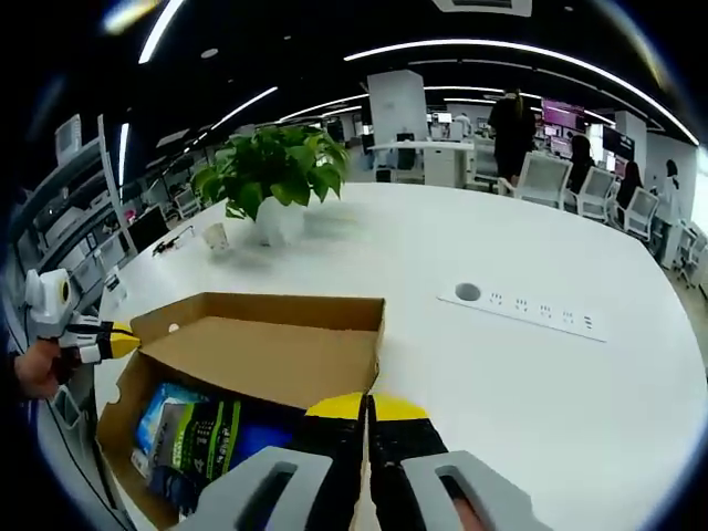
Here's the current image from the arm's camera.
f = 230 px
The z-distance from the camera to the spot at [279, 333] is 27.9 cm.
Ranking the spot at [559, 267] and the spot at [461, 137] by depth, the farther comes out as the spot at [461, 137].
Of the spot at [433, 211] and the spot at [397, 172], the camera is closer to the spot at [433, 211].
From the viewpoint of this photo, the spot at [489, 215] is 55.8 cm away.
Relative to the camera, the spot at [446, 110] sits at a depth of 450.1 cm.
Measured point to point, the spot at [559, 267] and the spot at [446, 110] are 631.8 cm apart.
